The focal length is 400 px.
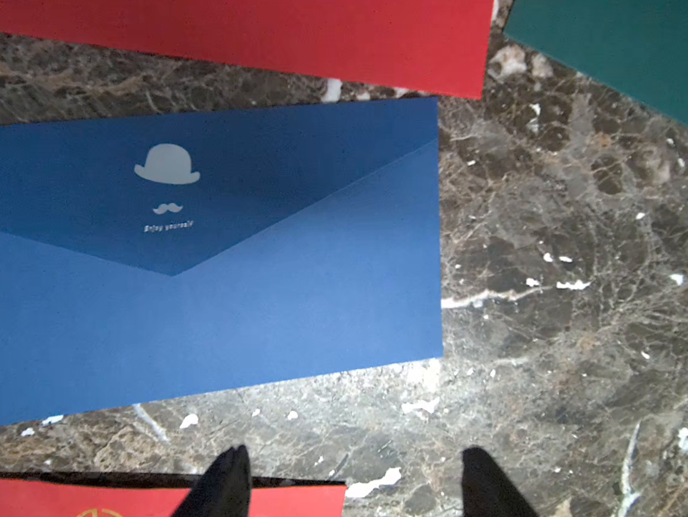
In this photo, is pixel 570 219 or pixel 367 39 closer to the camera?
pixel 367 39

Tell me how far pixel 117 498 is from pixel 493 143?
22.2 cm

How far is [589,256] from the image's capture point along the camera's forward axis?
0.194 metres

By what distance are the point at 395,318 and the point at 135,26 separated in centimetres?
15.0

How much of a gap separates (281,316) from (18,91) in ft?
0.410

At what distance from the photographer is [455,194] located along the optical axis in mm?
176

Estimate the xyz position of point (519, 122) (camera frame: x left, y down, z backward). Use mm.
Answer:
(-76, -56, -173)

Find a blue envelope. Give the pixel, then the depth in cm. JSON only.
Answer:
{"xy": [155, 276], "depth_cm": 16.5}

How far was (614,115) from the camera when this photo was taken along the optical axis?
7.03 inches

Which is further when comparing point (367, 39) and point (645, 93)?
point (645, 93)

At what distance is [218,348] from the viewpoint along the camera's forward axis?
0.574ft

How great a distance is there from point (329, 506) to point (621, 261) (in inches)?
7.18

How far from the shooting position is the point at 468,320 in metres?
0.192

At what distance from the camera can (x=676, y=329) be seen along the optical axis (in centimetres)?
21.2

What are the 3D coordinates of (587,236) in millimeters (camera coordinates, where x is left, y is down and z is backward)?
(-116, -10, -191)

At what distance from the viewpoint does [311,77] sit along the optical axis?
0.512ft

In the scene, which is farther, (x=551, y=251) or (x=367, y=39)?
(x=551, y=251)

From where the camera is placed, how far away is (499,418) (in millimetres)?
208
